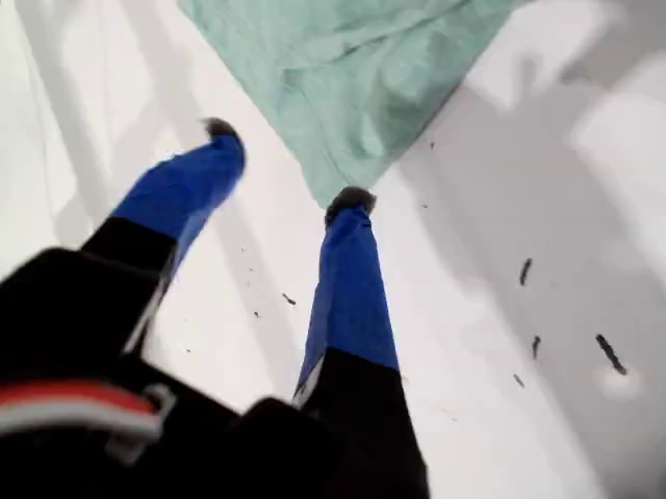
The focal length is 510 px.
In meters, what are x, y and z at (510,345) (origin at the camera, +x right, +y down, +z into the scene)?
(0.087, 0.046, 0.246)

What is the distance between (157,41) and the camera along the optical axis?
39.2 cm

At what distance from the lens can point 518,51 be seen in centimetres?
22.0

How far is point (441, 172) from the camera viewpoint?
10.04 inches

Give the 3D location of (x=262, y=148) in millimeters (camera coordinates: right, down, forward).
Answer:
(-45, -68, 343)

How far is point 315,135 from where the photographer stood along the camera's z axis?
29.6 cm

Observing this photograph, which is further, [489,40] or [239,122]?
[239,122]

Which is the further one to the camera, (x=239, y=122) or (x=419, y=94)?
(x=239, y=122)

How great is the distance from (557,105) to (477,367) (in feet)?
0.427

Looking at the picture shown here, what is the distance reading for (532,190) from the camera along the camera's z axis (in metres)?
0.227

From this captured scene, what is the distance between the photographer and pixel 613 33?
19.6 centimetres

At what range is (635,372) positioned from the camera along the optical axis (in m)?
0.212

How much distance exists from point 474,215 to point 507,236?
0.019 metres

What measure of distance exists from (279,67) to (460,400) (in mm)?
215

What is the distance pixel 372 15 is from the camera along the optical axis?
247 millimetres

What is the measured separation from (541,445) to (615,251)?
0.328 feet

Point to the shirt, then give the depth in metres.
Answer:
(353,84), 0.274 metres
